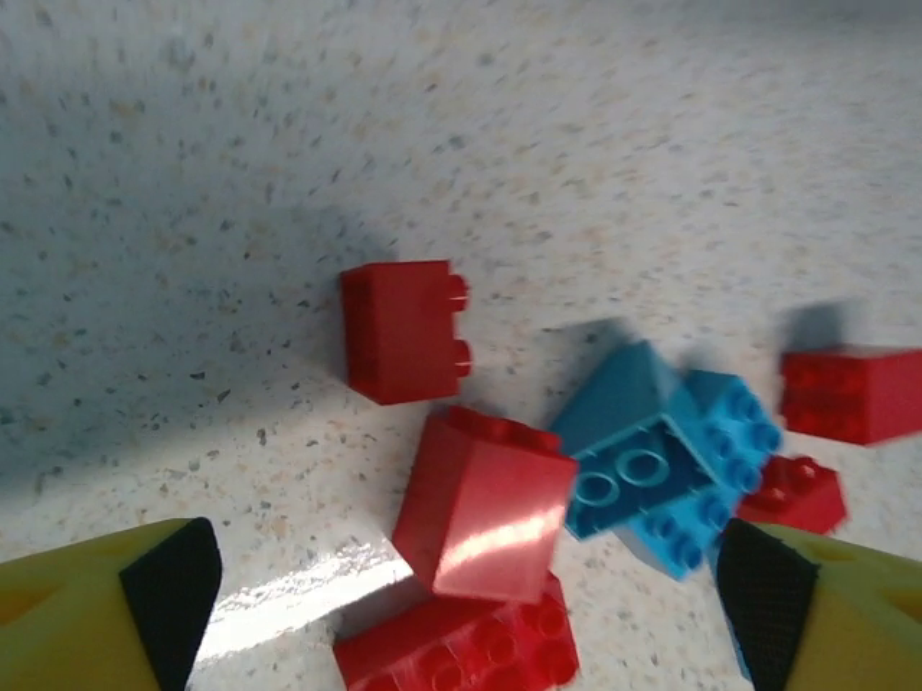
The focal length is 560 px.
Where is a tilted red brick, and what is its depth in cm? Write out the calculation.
Position in the image: (483, 504)
Opposite edges: (459, 596), (510, 420)
Apparent size = sqrt((510 - 459)^2 + (596 - 420)^2) = 183 px
Physical size ≈ 4.4 cm
Distance from the camera = focal length * physical size / apparent size = 560 * 4.4 / 183 = 13.5 cm
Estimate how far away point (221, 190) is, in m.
0.137
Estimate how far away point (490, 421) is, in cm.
14.2
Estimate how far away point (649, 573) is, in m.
0.197
